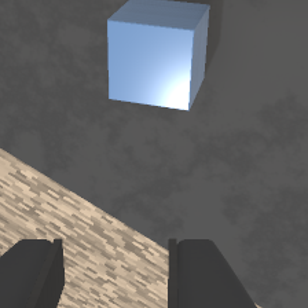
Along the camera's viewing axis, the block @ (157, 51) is 0.33 meters out.
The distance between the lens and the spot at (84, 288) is 1.88 meters.
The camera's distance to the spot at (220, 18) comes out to 0.37 meters.
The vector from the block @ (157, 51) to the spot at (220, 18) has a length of 0.07 meters.
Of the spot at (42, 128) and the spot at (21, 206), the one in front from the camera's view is the spot at (42, 128).
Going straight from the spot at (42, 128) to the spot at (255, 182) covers 0.19 meters.
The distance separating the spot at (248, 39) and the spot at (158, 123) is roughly 0.10 meters.
